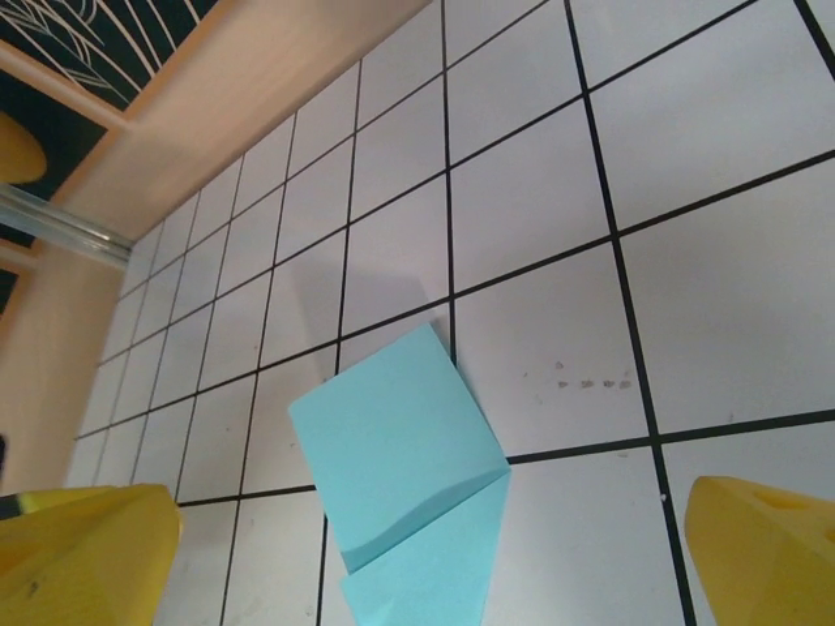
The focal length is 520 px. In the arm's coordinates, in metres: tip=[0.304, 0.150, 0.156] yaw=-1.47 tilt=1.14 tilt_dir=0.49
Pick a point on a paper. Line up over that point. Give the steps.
Paper: at (398, 450)
Going straight down, the gripper lands at: (681, 560)
Offset right in the picture ≈ -0.125 m
Offset up in the picture ≈ 0.061 m
Picture right, in the arm's axes = (cos(yaw), sin(yaw)) = (cos(-1.47), sin(-1.47)) = (0.101, -0.995)
Picture up, in the arm's axes = (-sin(yaw), cos(yaw)) = (0.995, 0.101)
Move = offset right × picture right + offset up × picture up = -0.125 × (0.101, -0.995) + 0.061 × (0.995, 0.101) = (0.048, 0.131) m
Target = tip + move = (0.304, 0.150) + (0.048, 0.131) = (0.352, 0.281) m
Length of the move = √(0.048² + 0.131²) = 0.140 m
Lined up to begin with (within 0.02 m)? 0.140 ≥ 0.02, so no
